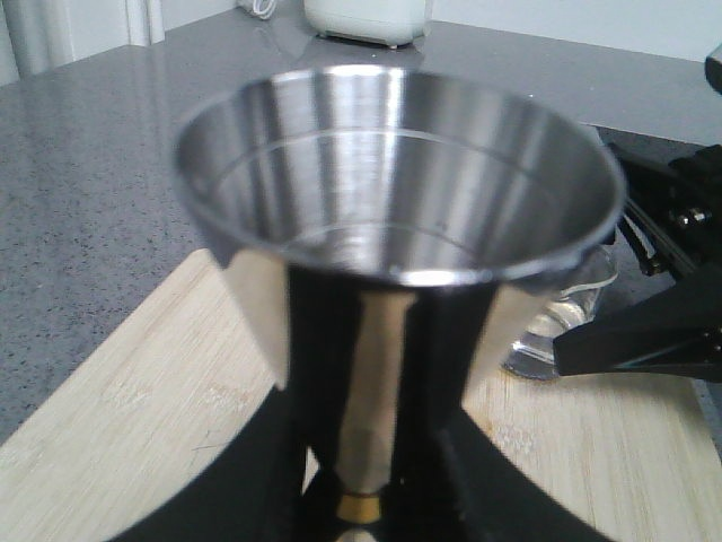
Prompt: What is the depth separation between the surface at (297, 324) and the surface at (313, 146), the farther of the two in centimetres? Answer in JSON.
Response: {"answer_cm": 4.4}

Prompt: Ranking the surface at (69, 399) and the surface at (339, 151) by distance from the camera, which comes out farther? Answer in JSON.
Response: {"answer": "surface at (69, 399)"}

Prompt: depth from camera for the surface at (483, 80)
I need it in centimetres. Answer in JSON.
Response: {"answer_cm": 81.4}

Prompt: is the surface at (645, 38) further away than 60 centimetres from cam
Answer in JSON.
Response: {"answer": true}

